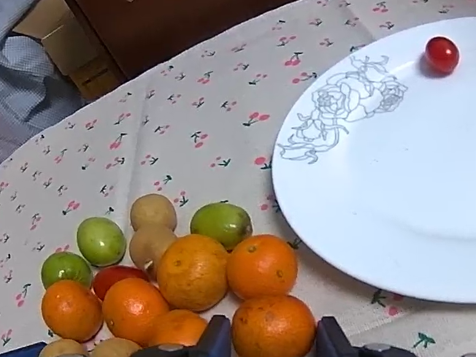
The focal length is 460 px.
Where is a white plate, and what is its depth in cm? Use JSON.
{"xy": [460, 188], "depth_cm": 18.9}
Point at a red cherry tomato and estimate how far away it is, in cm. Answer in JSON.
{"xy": [443, 54], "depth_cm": 23.5}
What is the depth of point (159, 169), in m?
0.298
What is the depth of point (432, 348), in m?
0.148
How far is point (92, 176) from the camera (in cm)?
33.3
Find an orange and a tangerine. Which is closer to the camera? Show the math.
Orange: pixel (272, 329), depth ~ 15.8 cm
Tangerine: pixel (262, 265), depth ~ 18.5 cm
Compare the depths: 15.8 < 18.5
Closer to the camera: orange
